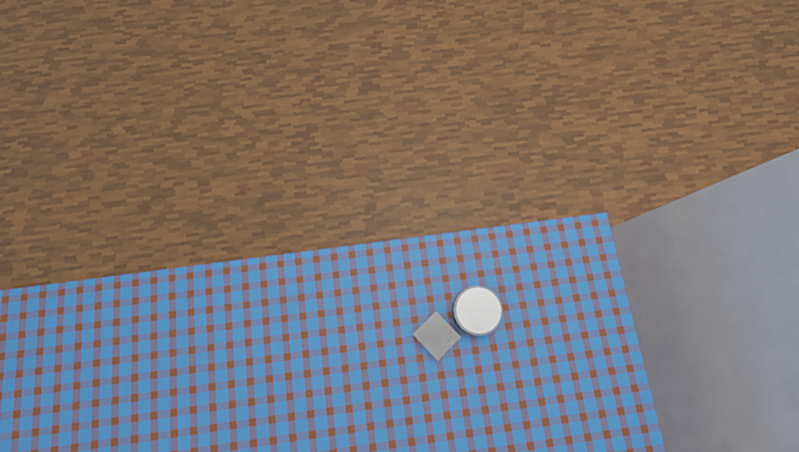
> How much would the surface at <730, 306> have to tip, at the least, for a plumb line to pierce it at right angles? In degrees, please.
Approx. 90°
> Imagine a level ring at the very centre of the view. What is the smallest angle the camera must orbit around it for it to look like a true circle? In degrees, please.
Approx. 13°
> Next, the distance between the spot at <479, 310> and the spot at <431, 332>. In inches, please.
Approx. 3.6 in
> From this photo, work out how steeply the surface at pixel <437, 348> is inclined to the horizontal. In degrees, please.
Approx. 1°
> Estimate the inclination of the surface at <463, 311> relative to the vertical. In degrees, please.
Approx. 90°
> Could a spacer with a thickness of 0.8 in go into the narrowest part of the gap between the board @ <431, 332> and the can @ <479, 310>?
No
